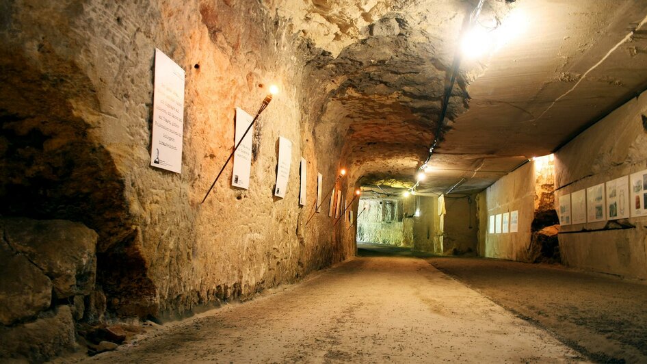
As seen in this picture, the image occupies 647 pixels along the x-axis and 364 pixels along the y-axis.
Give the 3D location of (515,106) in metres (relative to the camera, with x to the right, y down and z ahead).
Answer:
(3.21, -1.26, 6.81)

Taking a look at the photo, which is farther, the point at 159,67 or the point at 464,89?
the point at 464,89

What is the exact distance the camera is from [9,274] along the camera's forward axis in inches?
73.7

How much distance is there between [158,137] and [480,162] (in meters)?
10.5

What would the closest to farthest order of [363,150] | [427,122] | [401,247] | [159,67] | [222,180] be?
[159,67] → [222,180] → [427,122] → [363,150] → [401,247]

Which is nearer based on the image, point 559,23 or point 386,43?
point 559,23

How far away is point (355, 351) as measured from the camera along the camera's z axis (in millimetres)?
2344

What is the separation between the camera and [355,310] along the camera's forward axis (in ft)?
12.2

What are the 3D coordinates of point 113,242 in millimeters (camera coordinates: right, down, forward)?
(-1261, 363, 2441)

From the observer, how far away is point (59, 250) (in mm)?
2080

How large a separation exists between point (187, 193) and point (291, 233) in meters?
2.94

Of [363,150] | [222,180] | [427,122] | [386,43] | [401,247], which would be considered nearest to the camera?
[222,180]

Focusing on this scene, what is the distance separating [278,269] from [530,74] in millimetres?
4267

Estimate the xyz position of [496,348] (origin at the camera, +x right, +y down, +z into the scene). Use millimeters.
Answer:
(1023, 982, 2402)

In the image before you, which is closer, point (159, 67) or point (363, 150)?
point (159, 67)

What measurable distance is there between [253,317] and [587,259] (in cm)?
682

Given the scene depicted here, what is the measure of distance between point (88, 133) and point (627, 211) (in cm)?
693

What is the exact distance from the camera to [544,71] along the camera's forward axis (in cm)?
539

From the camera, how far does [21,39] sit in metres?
1.88

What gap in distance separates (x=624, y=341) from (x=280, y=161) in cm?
381

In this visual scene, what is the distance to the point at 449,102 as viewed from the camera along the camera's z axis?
6.98 metres

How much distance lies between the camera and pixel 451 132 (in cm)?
859

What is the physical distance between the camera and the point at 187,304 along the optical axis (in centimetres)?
315
